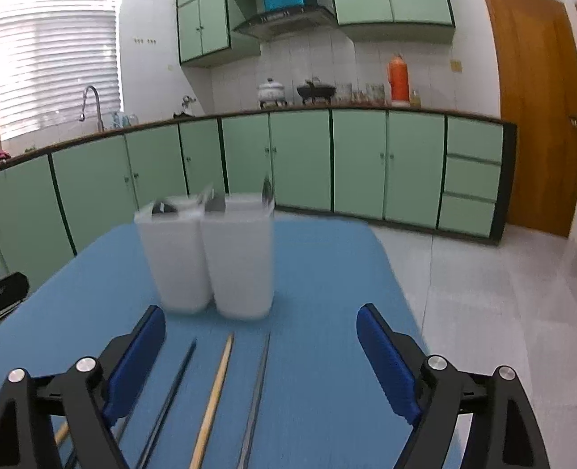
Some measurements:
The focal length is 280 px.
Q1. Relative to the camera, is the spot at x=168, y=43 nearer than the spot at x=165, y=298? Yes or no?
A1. No.

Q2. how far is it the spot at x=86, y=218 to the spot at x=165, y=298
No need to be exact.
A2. 1.3 metres.

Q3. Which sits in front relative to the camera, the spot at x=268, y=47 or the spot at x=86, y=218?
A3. The spot at x=86, y=218.

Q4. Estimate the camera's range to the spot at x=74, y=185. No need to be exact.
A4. 1.1 metres.

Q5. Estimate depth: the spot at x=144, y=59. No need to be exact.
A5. 1.8 metres.

